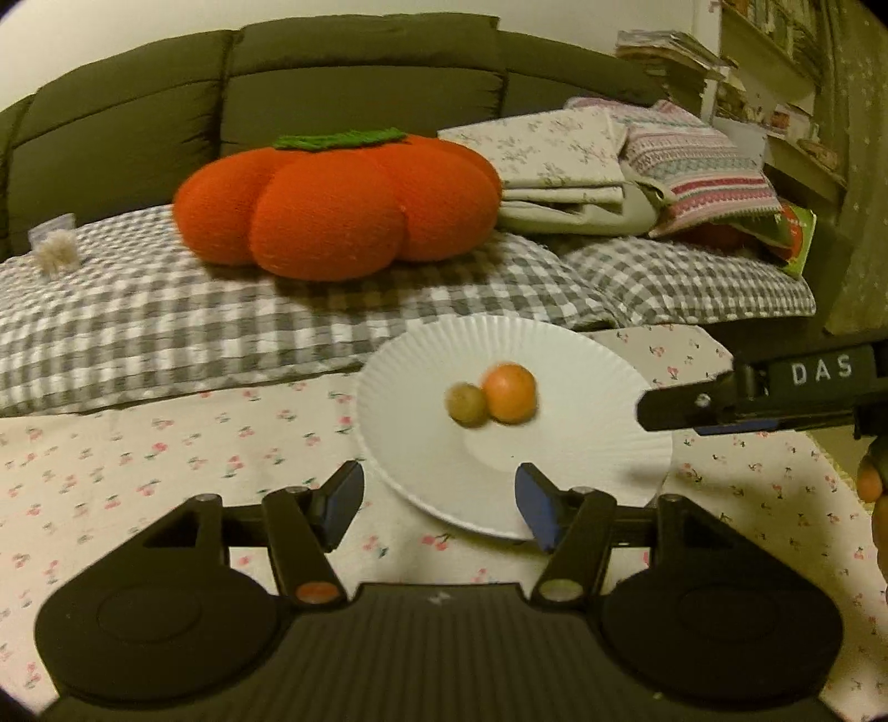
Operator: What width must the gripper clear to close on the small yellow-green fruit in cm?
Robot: approximately 2.8 cm
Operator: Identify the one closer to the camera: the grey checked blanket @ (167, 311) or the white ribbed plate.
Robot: the white ribbed plate
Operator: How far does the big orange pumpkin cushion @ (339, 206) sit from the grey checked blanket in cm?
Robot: approximately 17.5 cm
